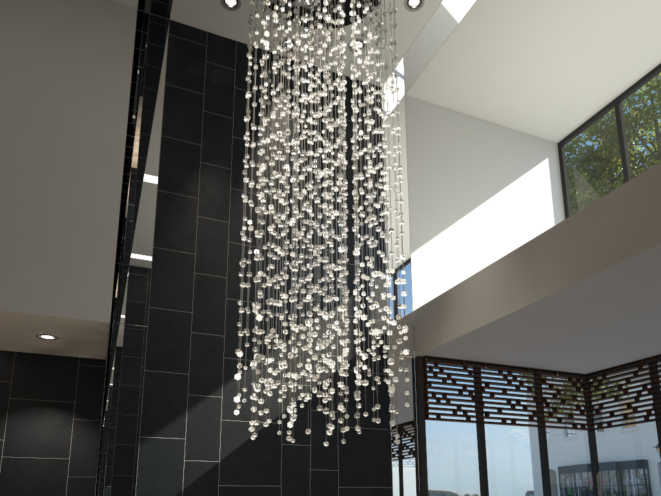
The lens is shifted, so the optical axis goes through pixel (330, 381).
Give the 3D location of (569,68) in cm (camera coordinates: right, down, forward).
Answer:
(260, -340, 604)

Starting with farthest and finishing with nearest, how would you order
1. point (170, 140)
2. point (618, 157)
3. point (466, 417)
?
1. point (618, 157)
2. point (466, 417)
3. point (170, 140)

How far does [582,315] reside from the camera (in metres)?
4.49

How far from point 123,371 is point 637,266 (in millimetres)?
3869

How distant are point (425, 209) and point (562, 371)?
2402mm

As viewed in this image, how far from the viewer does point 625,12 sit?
17.6 ft

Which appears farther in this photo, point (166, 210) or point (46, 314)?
point (166, 210)

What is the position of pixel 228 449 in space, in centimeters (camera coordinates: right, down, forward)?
(-88, 59, 479)

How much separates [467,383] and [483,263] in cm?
147

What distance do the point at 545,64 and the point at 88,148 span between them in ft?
15.6

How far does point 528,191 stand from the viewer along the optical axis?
6.91 m

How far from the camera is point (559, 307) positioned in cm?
430

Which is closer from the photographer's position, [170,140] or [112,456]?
[112,456]

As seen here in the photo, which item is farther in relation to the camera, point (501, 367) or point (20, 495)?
point (501, 367)

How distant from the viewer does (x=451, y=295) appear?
5215 mm

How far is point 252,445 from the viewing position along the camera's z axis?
4.89 meters

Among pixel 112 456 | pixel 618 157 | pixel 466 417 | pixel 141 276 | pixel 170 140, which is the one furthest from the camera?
pixel 618 157

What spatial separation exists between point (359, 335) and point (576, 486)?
3623 mm

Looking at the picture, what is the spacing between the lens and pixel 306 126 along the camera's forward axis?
4951mm

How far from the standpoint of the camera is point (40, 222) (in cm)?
457

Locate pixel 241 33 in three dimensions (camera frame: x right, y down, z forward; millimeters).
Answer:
(-897, -3495, 5584)

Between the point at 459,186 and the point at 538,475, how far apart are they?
11.1ft

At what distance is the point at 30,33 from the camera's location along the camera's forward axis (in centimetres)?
486
